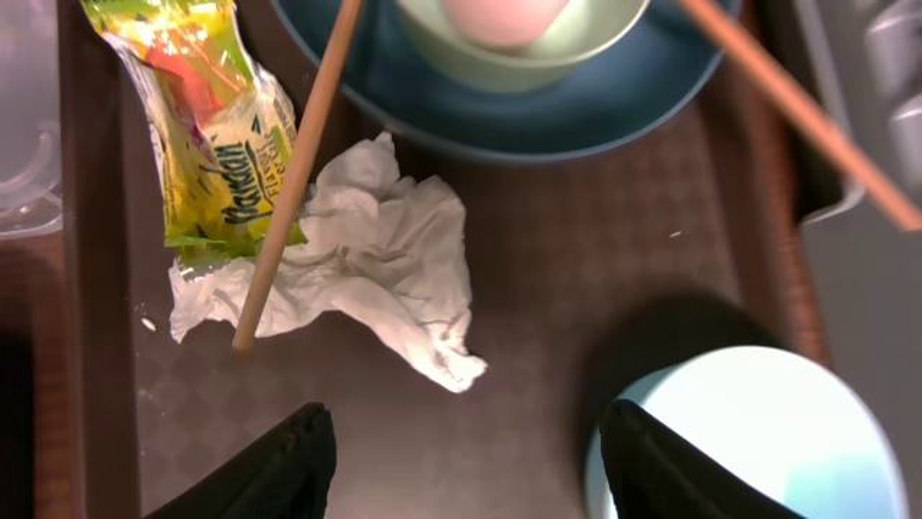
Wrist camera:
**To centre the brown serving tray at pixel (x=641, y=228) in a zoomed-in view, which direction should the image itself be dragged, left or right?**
left

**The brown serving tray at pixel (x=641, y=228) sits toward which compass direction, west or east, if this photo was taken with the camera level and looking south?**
west

